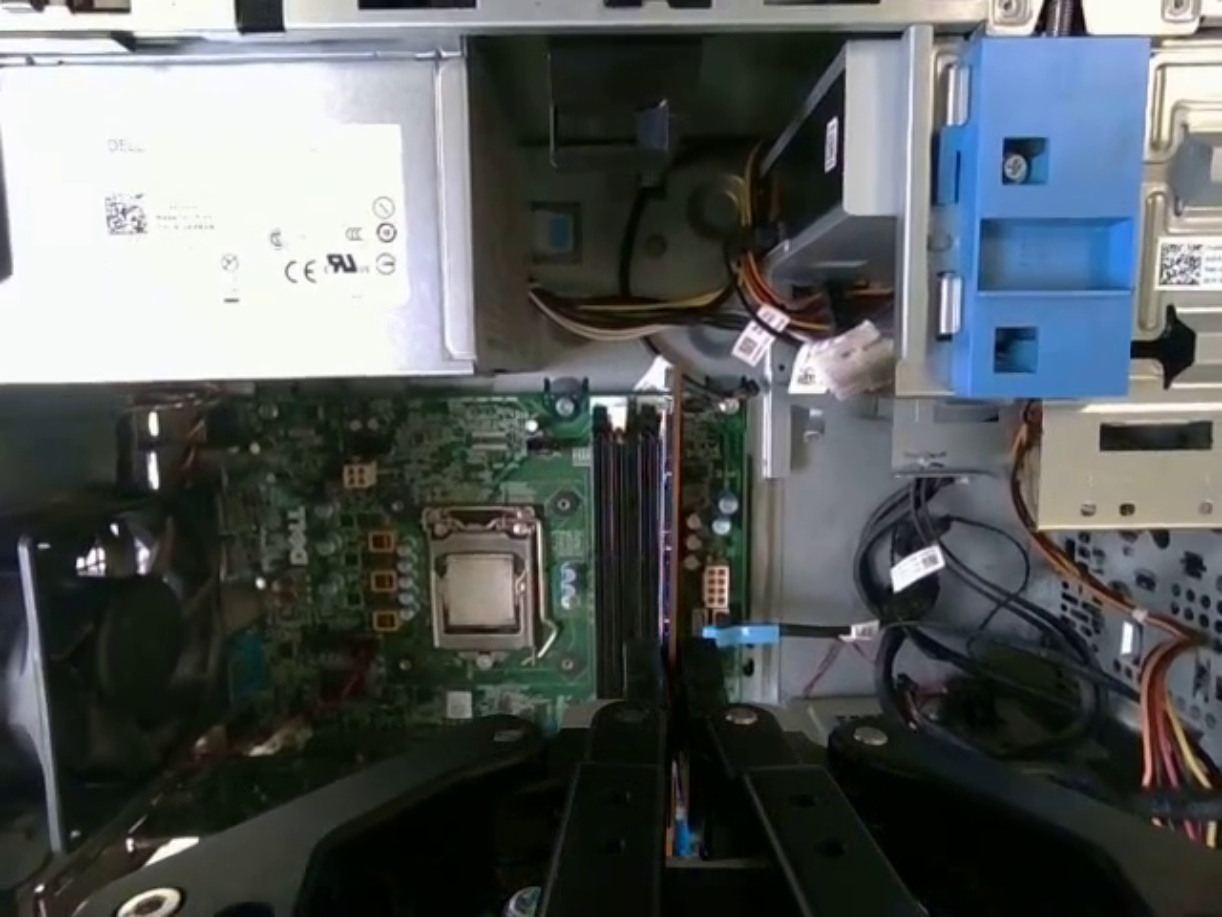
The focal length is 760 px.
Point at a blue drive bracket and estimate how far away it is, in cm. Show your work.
Position in the image: (1041, 151)
Endpoints: (1029, 395), (1046, 39)
Apparent span = sqrt((1046 - 1029)**2 + (395 - 39)**2) = 356 px
True span ~ 8.1 cm
Distance = focal length * true span / apparent span = 760 * 8.1 / 356 = 17.3 cm
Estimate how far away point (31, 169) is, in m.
0.185
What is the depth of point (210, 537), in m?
0.289
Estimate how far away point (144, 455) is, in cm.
28.4
